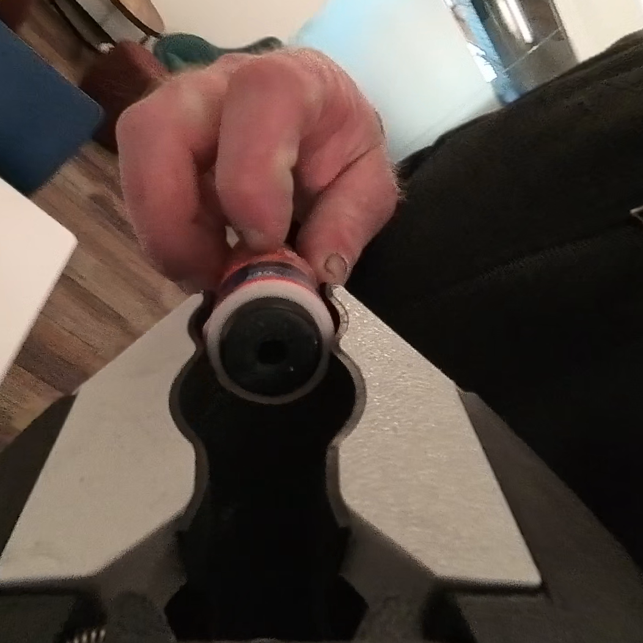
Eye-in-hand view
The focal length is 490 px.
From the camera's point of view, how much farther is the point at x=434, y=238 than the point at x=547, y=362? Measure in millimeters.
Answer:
58 millimetres.
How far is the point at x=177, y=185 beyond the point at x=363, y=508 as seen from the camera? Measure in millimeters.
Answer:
63 millimetres.
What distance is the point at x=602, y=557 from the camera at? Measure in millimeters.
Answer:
68 millimetres.
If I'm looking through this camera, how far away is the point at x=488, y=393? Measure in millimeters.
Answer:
195 millimetres.
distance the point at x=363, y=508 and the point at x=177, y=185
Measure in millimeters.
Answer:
102 millimetres.
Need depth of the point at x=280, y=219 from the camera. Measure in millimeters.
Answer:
135 millimetres.
